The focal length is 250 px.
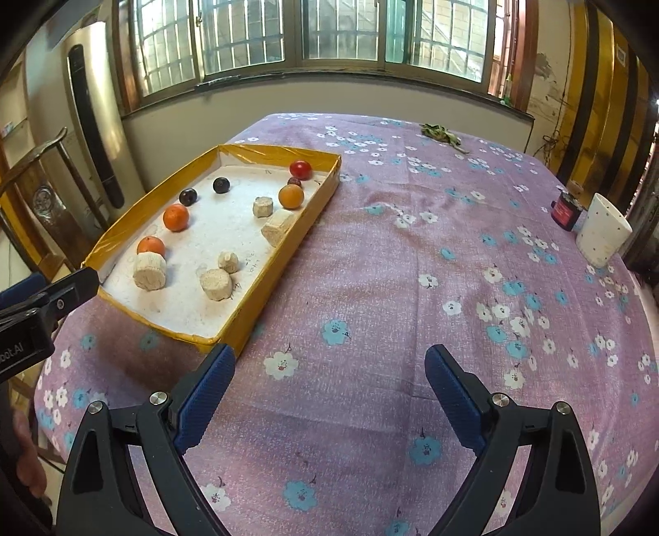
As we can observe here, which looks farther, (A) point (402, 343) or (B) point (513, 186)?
(B) point (513, 186)

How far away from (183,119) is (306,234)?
64.41 inches

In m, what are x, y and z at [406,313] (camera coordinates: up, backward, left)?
(-0.033, -0.211, -0.069)

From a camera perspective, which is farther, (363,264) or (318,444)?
(363,264)

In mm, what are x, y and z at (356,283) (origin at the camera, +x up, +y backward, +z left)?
(-8, -234, -27)

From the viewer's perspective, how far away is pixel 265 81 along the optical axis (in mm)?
1056

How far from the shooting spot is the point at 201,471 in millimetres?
120

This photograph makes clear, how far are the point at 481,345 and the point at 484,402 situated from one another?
0.15 m

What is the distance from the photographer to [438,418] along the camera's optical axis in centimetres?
15.0

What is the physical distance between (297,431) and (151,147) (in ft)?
6.79

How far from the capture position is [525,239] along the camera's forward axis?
11.20 inches

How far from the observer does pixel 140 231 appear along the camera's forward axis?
0.28 m

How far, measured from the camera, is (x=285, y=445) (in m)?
0.14

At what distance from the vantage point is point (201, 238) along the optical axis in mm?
272

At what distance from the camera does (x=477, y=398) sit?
0.221ft

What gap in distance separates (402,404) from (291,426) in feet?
0.26

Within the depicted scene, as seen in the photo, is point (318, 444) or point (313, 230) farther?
point (313, 230)
